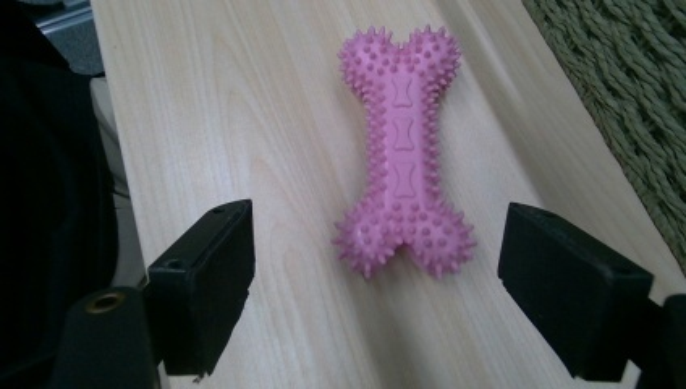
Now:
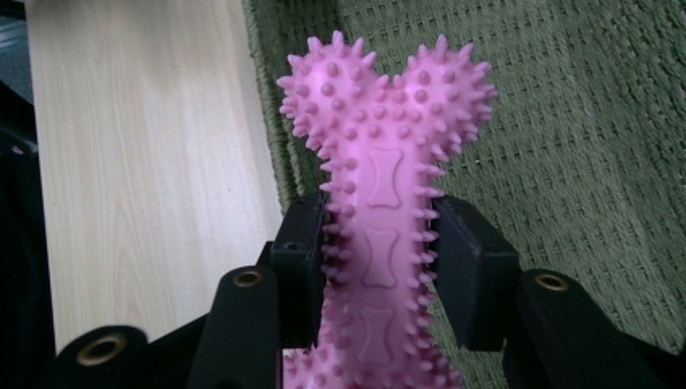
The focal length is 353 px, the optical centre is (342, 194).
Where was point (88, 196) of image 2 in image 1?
[168, 32]
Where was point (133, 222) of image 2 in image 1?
[243, 54]
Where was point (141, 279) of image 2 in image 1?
[267, 125]
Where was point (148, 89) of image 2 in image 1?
out of view
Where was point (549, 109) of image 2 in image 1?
out of view
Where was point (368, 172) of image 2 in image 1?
moved
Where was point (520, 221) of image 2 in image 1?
out of view
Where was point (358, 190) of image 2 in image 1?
moved
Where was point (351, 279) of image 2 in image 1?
moved
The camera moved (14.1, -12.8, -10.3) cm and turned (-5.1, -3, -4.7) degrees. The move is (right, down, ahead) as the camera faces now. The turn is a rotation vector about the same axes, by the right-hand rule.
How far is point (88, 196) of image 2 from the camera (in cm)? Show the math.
Same point in image 1: (168, 32)
Lens distortion: small
With the camera's turn undone = (168, 32) rotated by (5.1, 3, 4.7) degrees = (198, -17)
Shift in y = -17 − 196 = -213 px
Pixels from centre = -17 − 194 = -211 px
Depth = (focal length × move down − pixels from centre × move ahead) ÷ shift = (353 × (-12.8) − (-211) × (-10.3)) ÷ (-213) = (-4518.4 − 2173.3) ÷ (-213) = -6691.7 ÷ (-213) = 31.4 cm
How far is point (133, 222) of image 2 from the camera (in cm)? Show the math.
Same point in image 1: (243, 54)
Lens distortion: small
With the camera's turn undone = (243, 54) rotated by (5.1, 3, 4.7) degrees = (272, 11)
Shift in y = 11 − 222 = -211 px
Pixels from centre = 11 − 194 = -183 px
Depth = (focal length × move down − pixels from centre × move ahead) ÷ shift = (353 × (-12.8) − (-183) × (-10.3)) ÷ (-211) = (-4518.4 − 1884.9) ÷ (-211) = -6403.3 ÷ (-211) = 30.3 cm
